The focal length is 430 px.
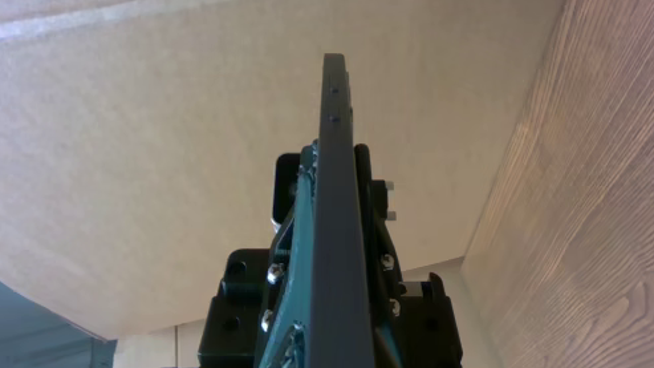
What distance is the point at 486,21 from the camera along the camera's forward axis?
44.3cm

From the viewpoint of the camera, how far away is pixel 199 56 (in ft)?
1.37

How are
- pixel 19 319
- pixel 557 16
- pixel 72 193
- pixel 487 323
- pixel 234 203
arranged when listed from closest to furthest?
pixel 557 16 → pixel 72 193 → pixel 234 203 → pixel 487 323 → pixel 19 319

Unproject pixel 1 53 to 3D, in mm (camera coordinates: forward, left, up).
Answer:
(385, 280, 112)

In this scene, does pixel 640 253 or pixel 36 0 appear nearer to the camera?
pixel 36 0

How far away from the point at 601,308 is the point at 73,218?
0.68 m

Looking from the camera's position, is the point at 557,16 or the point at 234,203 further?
the point at 234,203

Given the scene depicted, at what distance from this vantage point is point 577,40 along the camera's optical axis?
0.43 meters

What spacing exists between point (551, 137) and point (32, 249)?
28.17 inches

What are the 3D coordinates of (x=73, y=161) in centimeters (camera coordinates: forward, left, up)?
(50.4, 28.8, 2.6)

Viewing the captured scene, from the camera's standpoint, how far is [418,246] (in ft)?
2.75

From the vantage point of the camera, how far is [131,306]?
82.9 cm

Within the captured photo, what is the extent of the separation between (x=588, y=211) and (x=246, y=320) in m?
0.45

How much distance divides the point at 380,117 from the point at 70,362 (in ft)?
12.08

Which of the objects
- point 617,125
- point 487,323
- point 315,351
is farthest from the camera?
point 487,323

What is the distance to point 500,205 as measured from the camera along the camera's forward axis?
696 mm

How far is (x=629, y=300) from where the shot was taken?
0.45 metres

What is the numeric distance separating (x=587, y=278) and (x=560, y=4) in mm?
322

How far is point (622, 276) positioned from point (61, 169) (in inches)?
25.30

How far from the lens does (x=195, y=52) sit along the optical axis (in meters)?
0.41

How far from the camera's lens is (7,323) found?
2.81 meters

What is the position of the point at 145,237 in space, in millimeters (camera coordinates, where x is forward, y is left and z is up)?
(649, 268, -79)

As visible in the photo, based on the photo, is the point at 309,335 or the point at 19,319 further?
the point at 19,319
